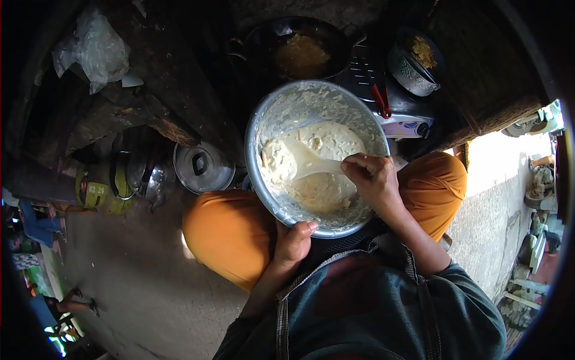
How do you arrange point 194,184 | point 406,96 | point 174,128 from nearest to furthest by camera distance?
point 174,128
point 406,96
point 194,184

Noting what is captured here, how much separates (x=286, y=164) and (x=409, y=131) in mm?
484

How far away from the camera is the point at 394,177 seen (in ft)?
0.72

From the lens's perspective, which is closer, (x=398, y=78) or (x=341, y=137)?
(x=341, y=137)

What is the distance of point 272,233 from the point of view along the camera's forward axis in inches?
11.20

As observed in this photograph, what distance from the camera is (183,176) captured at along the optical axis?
59.0 centimetres

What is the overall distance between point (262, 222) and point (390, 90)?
54.5 centimetres

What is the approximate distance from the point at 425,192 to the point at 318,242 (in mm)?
218

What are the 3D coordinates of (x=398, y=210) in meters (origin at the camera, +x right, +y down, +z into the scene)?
(0.147, 0.042, 0.208)

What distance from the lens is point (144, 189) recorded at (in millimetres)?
477

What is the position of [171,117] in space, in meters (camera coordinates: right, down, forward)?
(-0.172, -0.091, 0.228)

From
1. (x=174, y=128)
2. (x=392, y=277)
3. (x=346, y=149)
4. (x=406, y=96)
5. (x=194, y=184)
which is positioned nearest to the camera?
(x=392, y=277)

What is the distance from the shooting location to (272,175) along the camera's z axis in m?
0.27

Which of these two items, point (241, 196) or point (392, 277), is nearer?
point (392, 277)

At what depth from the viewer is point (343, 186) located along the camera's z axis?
1.030 feet

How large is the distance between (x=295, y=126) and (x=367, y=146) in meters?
0.14

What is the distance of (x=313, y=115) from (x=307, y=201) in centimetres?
16.0

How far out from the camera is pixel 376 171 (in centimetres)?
22.1

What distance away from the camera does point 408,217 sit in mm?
211

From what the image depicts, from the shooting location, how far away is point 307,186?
1.007 ft

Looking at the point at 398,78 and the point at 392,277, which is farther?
the point at 398,78

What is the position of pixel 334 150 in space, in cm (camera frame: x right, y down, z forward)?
(8.6, -5.0, 32.5)

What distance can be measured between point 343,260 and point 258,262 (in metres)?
0.14
